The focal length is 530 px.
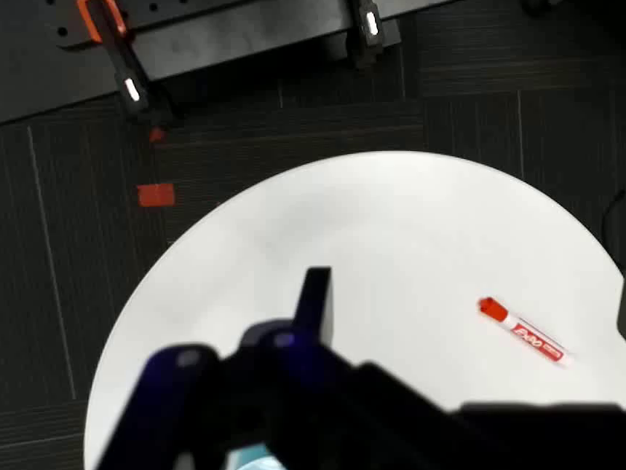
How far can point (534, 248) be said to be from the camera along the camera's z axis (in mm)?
543

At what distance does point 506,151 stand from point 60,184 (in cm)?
98.6

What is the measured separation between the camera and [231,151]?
1.189 m

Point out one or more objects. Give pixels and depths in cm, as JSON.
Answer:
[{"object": "marker", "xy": [525, 333], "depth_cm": 55.1}]

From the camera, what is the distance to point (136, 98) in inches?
17.50

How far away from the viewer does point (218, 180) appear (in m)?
1.195

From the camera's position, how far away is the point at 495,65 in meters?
1.204

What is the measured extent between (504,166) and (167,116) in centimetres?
92.7

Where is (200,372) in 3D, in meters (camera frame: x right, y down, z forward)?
(-0.021, 0.027, 0.107)

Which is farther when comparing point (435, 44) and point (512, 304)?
point (435, 44)

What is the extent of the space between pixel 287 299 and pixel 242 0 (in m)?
0.276

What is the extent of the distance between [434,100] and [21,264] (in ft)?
3.138

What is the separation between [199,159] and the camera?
1186 millimetres

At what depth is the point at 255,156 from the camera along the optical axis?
1194 millimetres

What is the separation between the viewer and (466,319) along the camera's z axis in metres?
0.548

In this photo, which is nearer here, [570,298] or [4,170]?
[570,298]

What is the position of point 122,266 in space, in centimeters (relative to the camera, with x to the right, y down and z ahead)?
(-40.5, 6.7, 120.6)

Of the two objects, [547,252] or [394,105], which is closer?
[547,252]
